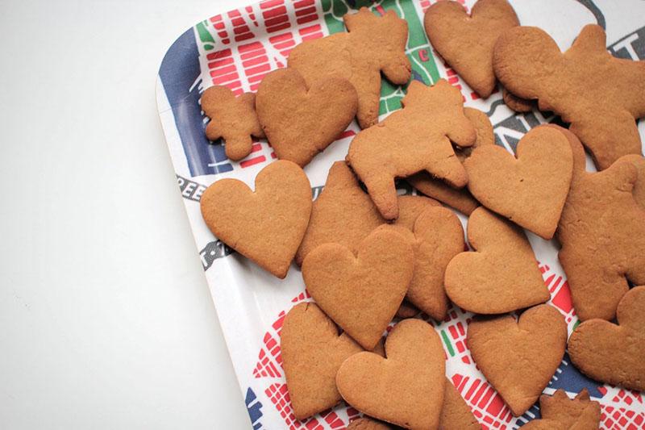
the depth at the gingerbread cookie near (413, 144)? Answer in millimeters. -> 493 millimeters
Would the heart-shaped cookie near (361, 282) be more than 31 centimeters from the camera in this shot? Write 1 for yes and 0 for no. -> 1
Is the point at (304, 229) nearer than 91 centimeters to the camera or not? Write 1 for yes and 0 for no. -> 1
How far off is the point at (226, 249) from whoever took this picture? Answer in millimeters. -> 491 millimeters
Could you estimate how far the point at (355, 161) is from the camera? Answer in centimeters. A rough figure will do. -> 49 centimeters
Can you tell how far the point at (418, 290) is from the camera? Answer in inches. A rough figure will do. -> 19 inches
